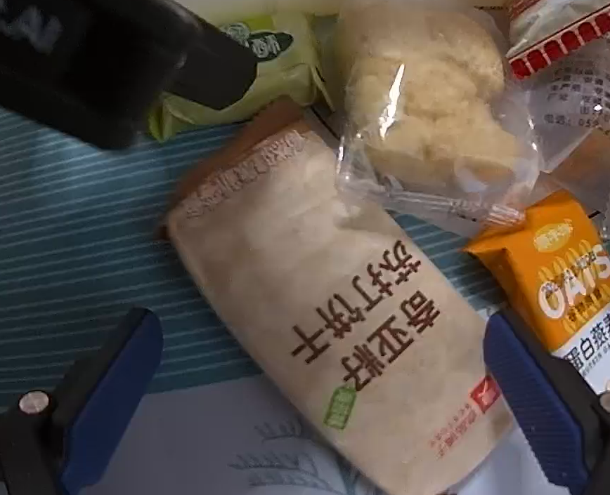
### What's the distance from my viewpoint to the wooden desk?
I can't find the wooden desk in this picture.

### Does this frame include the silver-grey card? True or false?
False.

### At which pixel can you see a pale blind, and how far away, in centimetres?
I'd need a view that shows the pale blind, and this one doesn't.

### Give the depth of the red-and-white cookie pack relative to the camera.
9.7 cm or so.

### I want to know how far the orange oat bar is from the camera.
Close to 11.1 cm.

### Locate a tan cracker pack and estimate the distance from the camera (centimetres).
(344, 306), 11.1 cm

